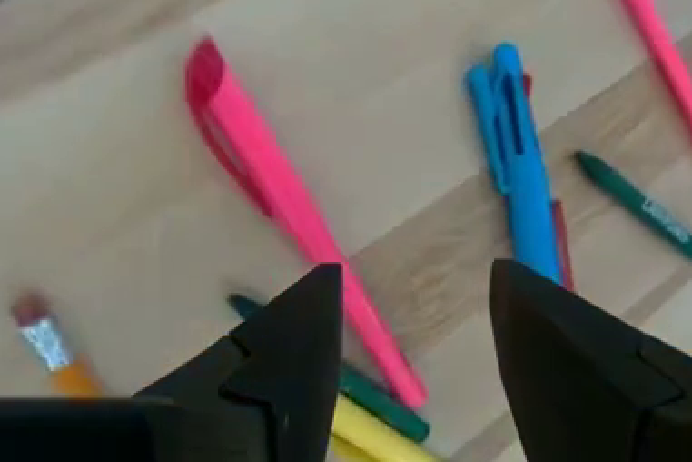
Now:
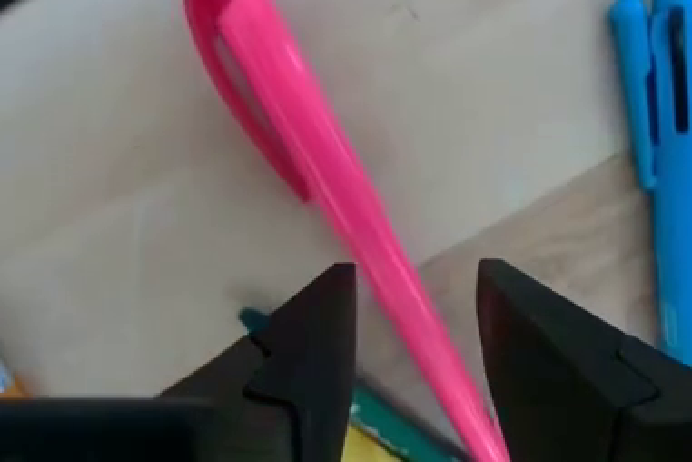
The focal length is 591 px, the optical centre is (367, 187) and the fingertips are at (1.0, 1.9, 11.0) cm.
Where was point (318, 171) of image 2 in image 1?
[279, 197]
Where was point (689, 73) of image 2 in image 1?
[520, 116]
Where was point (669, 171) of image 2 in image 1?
[515, 181]
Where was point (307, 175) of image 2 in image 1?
[273, 202]
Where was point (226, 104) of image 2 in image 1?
[214, 156]
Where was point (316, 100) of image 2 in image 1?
[276, 151]
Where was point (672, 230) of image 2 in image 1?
[522, 221]
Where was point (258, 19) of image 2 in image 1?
[236, 101]
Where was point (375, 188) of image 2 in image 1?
[317, 206]
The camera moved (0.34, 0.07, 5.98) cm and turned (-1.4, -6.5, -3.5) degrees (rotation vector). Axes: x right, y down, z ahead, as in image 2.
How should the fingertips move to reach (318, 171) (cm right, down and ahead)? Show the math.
In image 1: (279, 197)
Lens distortion: small
Without the rotation = (279, 197) rotated by (1.4, 6.5, 3.5) degrees = (347, 179)
Parallax in x = 347 − 318 = 29 px
Pixels from centre = 347 − 367 = -20 px
Depth = (focal length × move right − pixels from centre × move ahead) ÷ parallax = (591 × 0.34 − (-20) × 5.98) ÷ 29 = (200.94 − (-119.6)) ÷ 29 = 320.54 ÷ 29 = 11.1 cm
Right of the camera = (x − centre x) × depth ÷ focal length = (318 − 367) × 11.1 ÷ 591 = -0.9 cm
Down from the camera = (y − centre y) × depth ÷ focal length = (171 − 187) × 11.1 ÷ 591 = -0.3 cm
Offset = (right, down, depth) − fingertips = (-0.9, -0.3, 11.1) − (1.0, 1.9, 11.0) = (-1.9, -2.2, 0.1) cm
Is that point where the fingertips would close? no
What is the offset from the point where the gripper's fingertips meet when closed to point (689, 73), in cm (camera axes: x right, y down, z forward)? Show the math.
In image 1: (520, 116)
Lens distortion: small
Without the rotation = (520, 116) rotated by (1.4, 6.5, 3.5) degrees = (599, 110)
Parallax in x = 599 − 689 = -90 px
Pixels from centre = 599 − 367 = 232 px
Depth = (focal length × move right − pixels from centre × move ahead) ÷ parallax = (591 × 0.34 − 232 × 5.98) ÷ (-90) = (200.94 − 1387.36) ÷ (-90) = -1186.42 ÷ (-90) = 13.2 cm
Right of the camera = (x − centre x) × depth ÷ focal length = (689 − 367) × 13.2 ÷ 591 = 7.2 cm
Down from the camera = (y − centre y) × depth ÷ focal length = (73 − 187) × 13.2 ÷ 591 = -2.5 cm
Offset = (right, down, depth) − fingertips = (7.2, -2.5, 13.2) − (1.0, 1.9, 11.0) = (6.2, -4.4, 2.2) cm
Is that point where the fingertips would close? no
